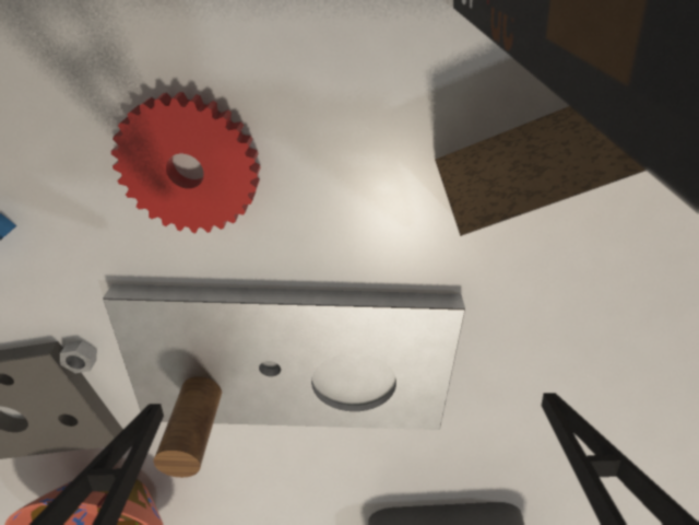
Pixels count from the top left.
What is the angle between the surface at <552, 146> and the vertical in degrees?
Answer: 0
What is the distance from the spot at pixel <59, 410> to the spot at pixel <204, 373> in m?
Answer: 0.08
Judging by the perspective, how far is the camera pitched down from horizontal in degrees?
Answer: 55
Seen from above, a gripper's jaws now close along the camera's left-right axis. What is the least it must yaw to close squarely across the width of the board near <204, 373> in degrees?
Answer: 90
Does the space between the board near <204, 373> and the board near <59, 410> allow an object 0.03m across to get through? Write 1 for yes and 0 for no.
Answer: 0
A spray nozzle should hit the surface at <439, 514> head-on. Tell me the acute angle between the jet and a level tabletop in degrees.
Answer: 0
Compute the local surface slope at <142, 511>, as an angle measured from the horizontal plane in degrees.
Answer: 55
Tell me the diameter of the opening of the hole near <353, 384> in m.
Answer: 0.04
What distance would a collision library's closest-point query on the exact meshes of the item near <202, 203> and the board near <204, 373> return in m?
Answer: 0.03
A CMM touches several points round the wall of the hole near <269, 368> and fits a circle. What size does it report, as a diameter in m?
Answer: 0.01
